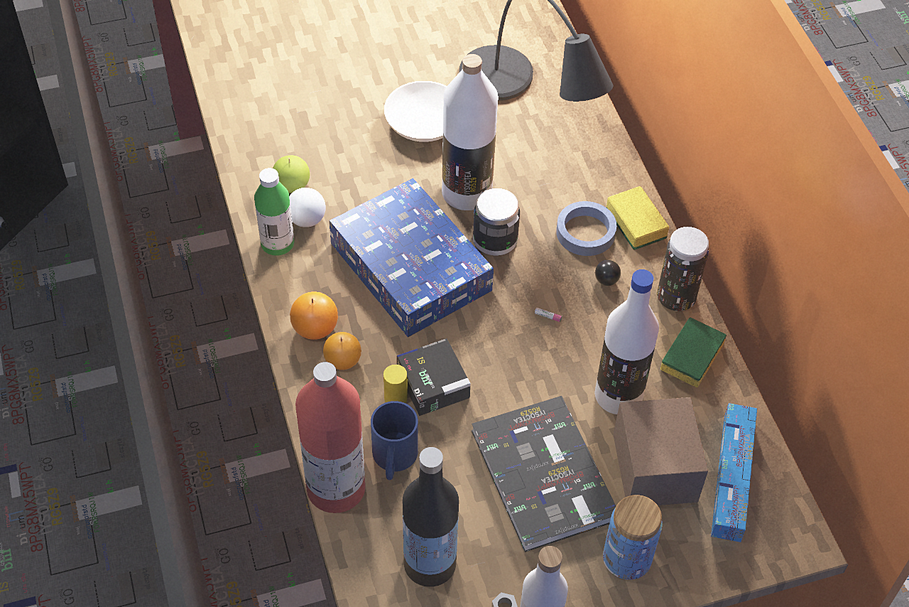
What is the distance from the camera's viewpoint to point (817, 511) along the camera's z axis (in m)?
2.128

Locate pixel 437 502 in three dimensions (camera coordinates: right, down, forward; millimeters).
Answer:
(-22, 261, 1877)

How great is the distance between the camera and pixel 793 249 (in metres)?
2.250

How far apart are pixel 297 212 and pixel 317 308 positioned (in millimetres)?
216

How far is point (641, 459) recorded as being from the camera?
206.7 cm

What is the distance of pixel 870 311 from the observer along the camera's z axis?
2048mm

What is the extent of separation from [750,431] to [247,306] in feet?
5.401

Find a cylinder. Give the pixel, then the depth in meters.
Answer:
[395, 384], 2.166 meters

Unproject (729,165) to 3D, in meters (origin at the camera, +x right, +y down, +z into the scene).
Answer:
(0.466, -0.234, 2.418)

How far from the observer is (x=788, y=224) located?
7.371 ft

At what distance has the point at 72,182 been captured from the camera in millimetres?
3716

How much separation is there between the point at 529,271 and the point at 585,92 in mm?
308

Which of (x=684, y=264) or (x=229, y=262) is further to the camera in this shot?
(x=229, y=262)

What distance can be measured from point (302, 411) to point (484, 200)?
58.5 centimetres

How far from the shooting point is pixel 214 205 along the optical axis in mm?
3678

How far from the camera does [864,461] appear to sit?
2.177 metres

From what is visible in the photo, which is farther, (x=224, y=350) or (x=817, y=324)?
(x=224, y=350)

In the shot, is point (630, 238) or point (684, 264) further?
point (630, 238)
